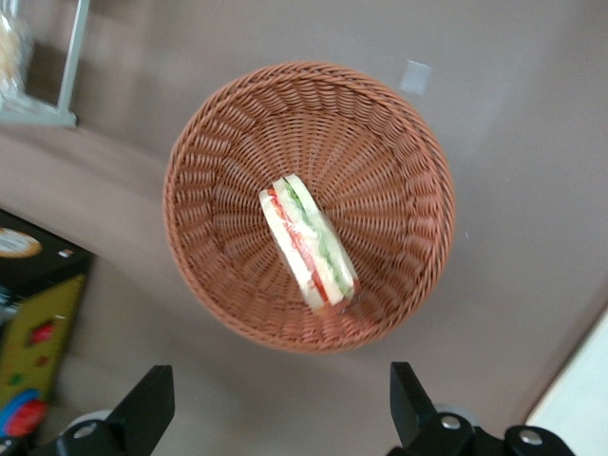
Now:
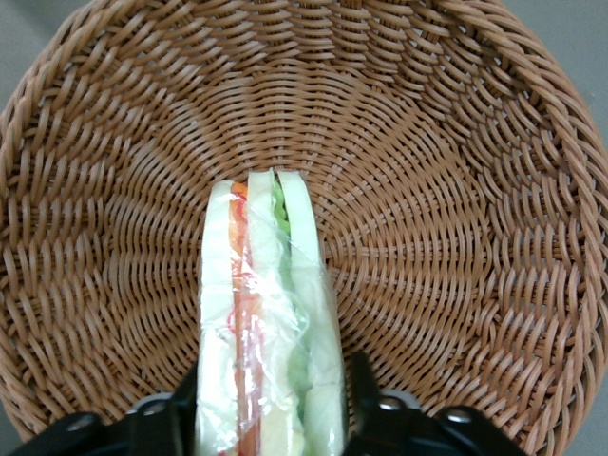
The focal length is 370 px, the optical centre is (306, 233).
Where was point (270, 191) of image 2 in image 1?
[285, 188]
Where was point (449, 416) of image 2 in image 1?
on the gripper
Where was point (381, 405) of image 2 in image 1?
on the gripper
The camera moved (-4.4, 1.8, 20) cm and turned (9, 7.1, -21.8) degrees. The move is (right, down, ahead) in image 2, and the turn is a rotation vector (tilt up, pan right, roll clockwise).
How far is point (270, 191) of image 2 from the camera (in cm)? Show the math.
In image 1: (285, 188)
Lens distortion: small
Without the rotation = (285, 188) rotated by (-9, -7.1, 21.8) degrees = (247, 232)
Shift in y = 232 - 191 = 41 px
Pixels from centre = 232 - 233 = -1 px
Depth = (focal length × move down - pixels from centre × move ahead) / shift = (370 × 1.8 - (-1) × 20) / 41 = (666 - (-20)) / 41 = 686 / 41 = 16.7 cm
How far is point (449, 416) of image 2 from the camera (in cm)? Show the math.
In image 1: it moves with the camera, so can't triangulate
Depth by eye ≈ 10.4 cm
